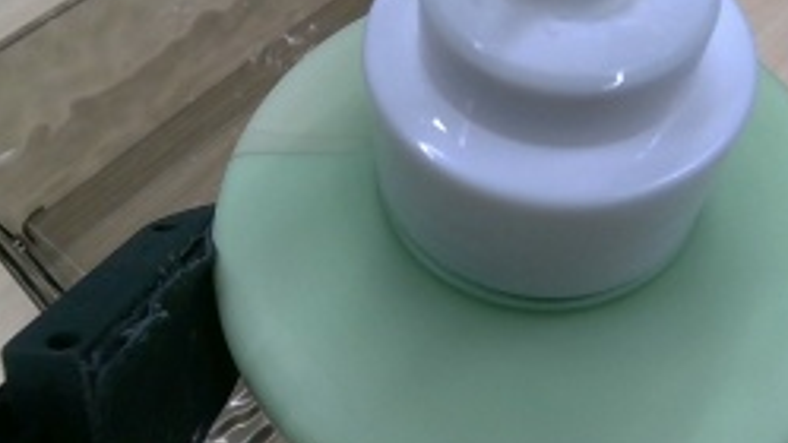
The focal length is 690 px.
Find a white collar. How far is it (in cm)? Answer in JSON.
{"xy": [561, 99], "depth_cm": 5.9}
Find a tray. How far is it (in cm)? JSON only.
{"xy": [109, 115], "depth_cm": 29.8}
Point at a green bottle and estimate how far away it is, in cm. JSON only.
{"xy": [536, 365], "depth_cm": 7.5}
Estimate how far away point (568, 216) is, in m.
0.063
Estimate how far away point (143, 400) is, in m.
0.071
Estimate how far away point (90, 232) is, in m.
0.293
